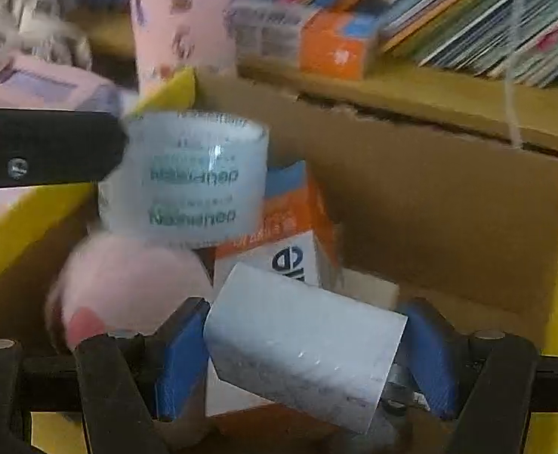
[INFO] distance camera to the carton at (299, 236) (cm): 28
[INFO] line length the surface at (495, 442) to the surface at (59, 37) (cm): 56
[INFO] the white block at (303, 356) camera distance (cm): 12
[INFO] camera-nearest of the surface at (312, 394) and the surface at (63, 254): surface at (312, 394)
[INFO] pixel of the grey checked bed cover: grey checked bed cover not found
